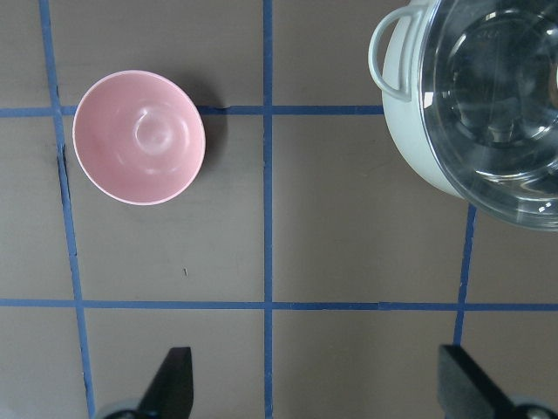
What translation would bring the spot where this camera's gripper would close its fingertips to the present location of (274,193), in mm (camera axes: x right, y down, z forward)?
(-22, -76, 311)

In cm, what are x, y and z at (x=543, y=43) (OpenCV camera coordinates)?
(25.4, -16.1, 39.1)

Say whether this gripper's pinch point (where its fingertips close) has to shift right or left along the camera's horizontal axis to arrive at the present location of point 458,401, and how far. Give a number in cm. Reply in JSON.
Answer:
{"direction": "right", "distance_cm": 4.4}

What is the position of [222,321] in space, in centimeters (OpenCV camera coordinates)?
(-7.6, 14.2, 50.9)

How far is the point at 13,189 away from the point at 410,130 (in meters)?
0.452

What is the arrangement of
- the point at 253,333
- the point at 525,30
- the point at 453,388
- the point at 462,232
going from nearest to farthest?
the point at 453,388 → the point at 525,30 → the point at 462,232 → the point at 253,333

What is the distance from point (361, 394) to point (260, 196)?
0.293 m

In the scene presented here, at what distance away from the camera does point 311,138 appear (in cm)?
45.7

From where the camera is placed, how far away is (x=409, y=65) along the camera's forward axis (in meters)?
0.337

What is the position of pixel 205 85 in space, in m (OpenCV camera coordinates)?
(-0.086, -0.136, 0.447)

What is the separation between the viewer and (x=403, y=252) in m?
0.484

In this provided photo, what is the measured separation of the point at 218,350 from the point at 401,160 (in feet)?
1.075

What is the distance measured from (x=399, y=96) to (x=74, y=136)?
31.5 cm

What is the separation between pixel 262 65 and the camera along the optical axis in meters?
0.441

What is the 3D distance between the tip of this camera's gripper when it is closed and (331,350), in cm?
37.8

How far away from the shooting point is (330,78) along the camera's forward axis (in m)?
0.442

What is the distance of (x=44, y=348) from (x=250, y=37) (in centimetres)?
46.9

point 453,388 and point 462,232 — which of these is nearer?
point 453,388

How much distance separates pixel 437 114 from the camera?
33.6 centimetres

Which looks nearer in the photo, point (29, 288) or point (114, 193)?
point (114, 193)

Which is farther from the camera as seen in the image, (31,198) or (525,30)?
(31,198)

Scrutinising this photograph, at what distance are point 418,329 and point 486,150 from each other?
0.235 metres

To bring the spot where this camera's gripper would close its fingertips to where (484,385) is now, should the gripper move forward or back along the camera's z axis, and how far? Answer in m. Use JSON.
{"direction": "back", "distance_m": 0.044}

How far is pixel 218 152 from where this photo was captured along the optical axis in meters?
0.463

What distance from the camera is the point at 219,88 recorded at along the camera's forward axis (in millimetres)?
447

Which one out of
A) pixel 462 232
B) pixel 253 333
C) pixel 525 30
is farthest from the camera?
pixel 253 333

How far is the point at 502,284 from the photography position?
490mm
